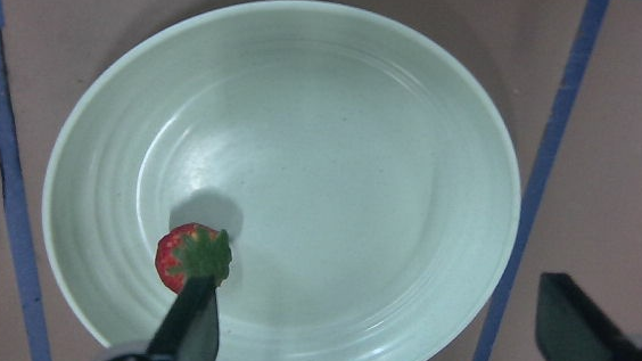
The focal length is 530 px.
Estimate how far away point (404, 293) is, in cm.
26.3
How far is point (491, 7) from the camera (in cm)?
21.5
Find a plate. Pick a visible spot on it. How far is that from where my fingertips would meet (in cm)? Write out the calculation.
Where the fingertips would meet: at (376, 285), depth ≈ 15.9 cm
Plate: at (310, 129), depth ≈ 22.3 cm
Forward = object depth - fingertip depth = 22.3 - 15.9 = 6.4 cm
Right of the fingertips ≈ -2.3 cm
Down from the fingertips ≈ -5.0 cm
Distance = √(forward² + right² + down²) = √(6.4² + (-2.3)² + (-5.0)²) = 8.4 cm
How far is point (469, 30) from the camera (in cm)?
21.9
